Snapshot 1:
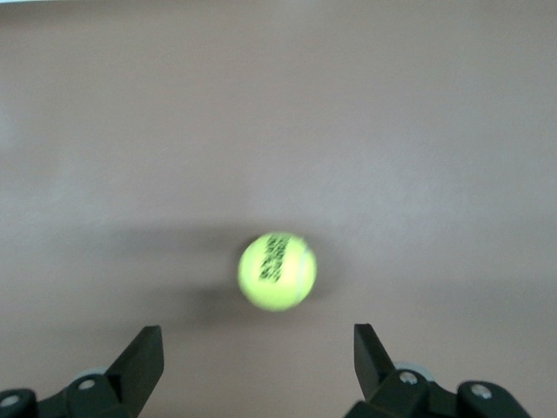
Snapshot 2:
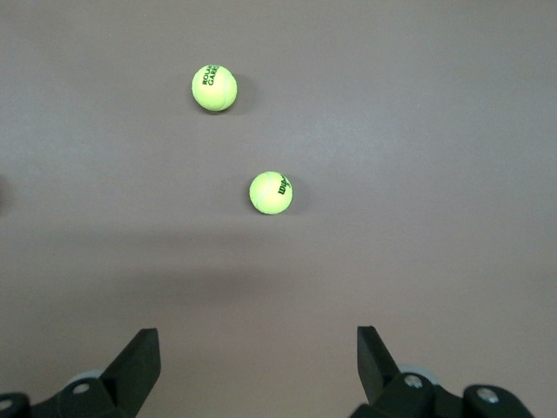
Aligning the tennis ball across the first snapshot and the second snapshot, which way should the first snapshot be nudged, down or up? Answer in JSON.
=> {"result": "up"}
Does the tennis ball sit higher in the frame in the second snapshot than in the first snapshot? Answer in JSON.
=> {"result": "yes"}
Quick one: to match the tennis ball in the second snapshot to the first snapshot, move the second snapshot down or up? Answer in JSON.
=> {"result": "down"}
